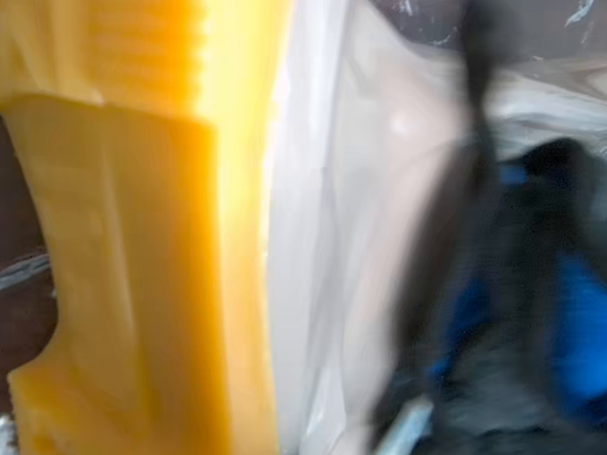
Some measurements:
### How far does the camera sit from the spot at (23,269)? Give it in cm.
9.8 cm

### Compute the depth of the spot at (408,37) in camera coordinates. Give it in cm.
18.7 cm

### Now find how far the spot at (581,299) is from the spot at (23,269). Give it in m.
0.147 m

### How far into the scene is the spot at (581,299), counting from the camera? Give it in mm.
148 mm

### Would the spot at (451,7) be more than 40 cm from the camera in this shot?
No

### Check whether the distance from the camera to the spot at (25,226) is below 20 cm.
Yes

